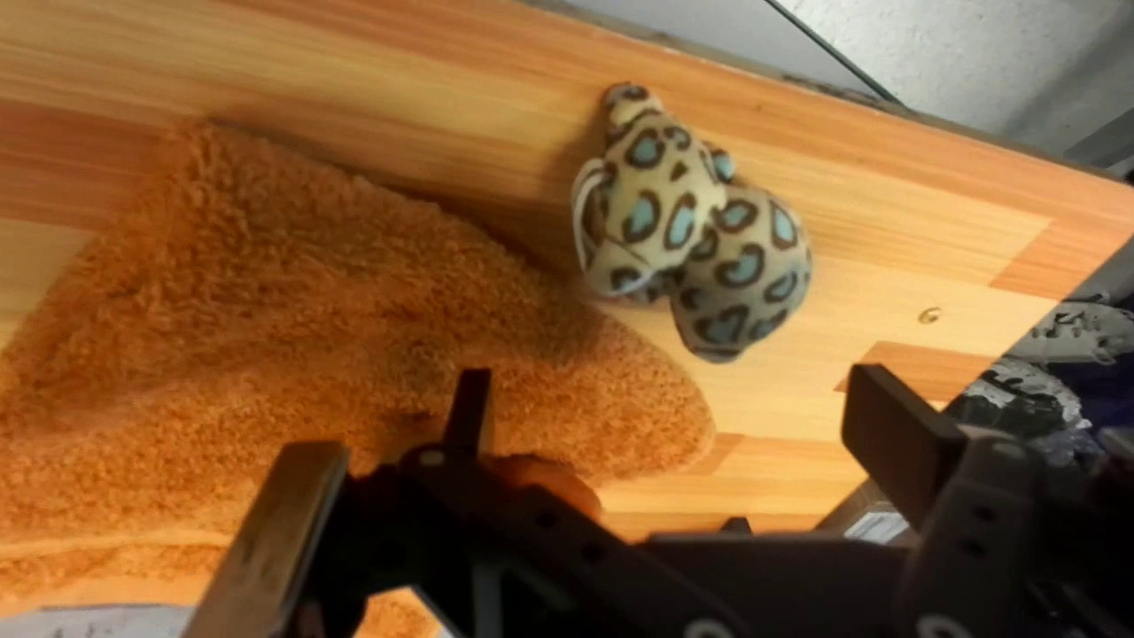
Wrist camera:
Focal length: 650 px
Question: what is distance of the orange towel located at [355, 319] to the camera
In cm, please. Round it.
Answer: Around 16 cm.

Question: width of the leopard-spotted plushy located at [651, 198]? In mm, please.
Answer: Around 62 mm.

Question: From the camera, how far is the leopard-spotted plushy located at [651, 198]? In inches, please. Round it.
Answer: Around 6 in.

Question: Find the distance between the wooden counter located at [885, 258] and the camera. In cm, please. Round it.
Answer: Around 21 cm.

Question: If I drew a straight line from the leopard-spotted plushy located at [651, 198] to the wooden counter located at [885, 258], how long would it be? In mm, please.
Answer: Around 109 mm.

